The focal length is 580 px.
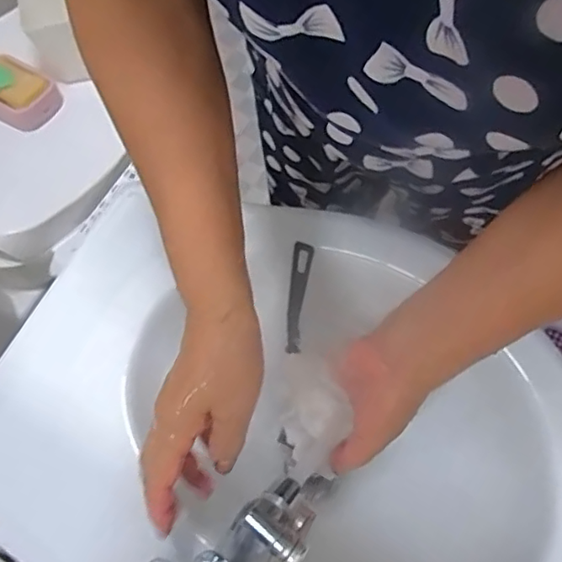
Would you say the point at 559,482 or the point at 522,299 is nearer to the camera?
the point at 522,299

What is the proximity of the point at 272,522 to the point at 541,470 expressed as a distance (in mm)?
238

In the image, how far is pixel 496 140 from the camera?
0.31 metres

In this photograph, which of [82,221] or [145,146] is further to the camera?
[82,221]

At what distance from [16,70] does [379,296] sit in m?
0.68

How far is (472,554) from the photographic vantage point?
461 mm

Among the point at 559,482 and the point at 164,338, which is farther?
the point at 164,338

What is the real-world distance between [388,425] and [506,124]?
23.2 centimetres

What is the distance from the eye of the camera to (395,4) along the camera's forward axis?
0.27 m

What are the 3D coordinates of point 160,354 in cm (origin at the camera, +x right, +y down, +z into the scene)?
(-10.8, 6.7, 51.9)

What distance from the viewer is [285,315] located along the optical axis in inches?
21.32

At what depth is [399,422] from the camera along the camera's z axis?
0.43m

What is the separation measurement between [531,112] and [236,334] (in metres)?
0.20

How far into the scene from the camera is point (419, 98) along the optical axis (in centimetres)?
31.4

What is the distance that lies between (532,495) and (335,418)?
173 mm

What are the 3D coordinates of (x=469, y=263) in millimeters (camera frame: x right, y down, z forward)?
(120, -11, 362)

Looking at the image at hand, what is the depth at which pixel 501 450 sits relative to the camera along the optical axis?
0.48 meters

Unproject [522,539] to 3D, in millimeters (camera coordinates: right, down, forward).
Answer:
(194, 207, 449)

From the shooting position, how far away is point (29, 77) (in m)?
0.88

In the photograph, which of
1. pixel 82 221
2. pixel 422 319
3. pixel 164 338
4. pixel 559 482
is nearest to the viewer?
pixel 422 319

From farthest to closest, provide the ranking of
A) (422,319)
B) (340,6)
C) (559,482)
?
(559,482), (422,319), (340,6)

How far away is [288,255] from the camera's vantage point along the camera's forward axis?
52.7cm

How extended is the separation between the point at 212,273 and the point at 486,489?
30.8 centimetres
